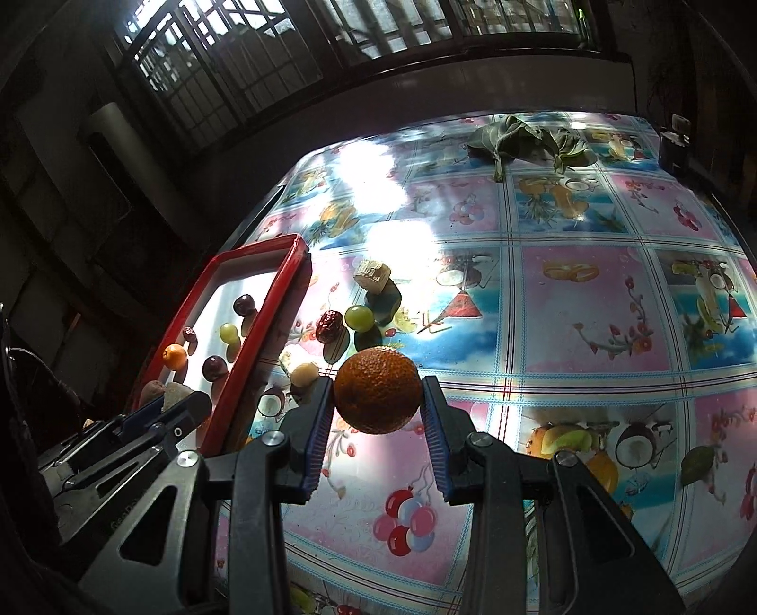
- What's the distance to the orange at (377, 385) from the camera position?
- It's about 10.3 centimeters away.
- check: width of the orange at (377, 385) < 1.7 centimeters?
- no
